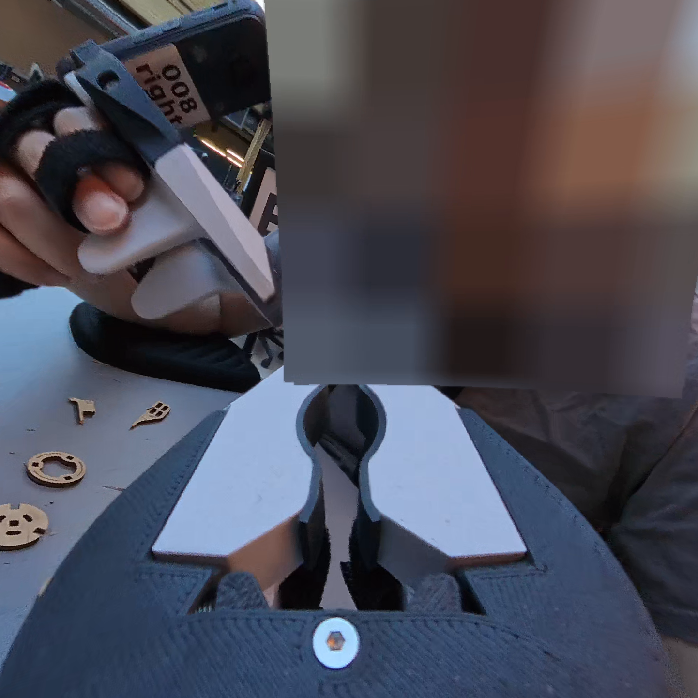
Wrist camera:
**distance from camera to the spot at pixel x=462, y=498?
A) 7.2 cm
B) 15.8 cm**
A) 7.2 cm

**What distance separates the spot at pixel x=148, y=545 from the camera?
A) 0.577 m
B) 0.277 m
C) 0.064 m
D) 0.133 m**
C) 0.064 m

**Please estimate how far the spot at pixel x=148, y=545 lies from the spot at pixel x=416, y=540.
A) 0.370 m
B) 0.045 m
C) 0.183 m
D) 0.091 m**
B) 0.045 m

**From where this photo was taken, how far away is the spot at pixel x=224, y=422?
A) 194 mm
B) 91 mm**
B) 91 mm

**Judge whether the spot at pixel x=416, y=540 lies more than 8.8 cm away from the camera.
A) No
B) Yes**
A) No

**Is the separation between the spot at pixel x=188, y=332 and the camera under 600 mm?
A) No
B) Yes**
B) Yes

